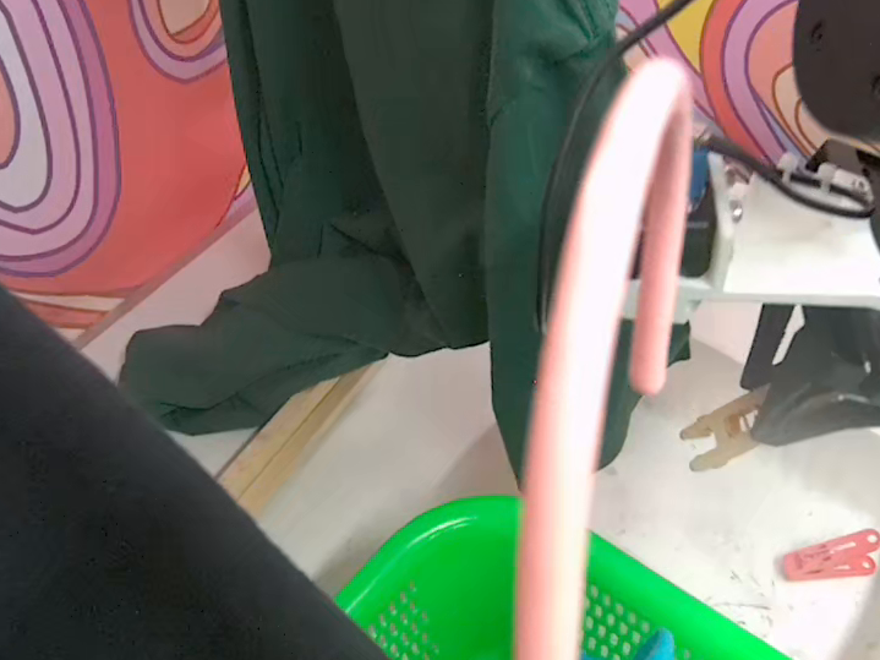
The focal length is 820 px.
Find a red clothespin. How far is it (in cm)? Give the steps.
Pixel: (830, 555)
Opposite edges: (781, 560), (879, 552)
Size in the image = √((879 − 781)² + (560 − 552)²) = 98 px
Real size ≈ 5.6 cm
Depth = focal length × real size ÷ size in the image = 820 × 5.6 ÷ 98 = 46.9 cm
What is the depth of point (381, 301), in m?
0.56
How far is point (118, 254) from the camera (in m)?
0.71
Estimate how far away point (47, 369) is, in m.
0.10
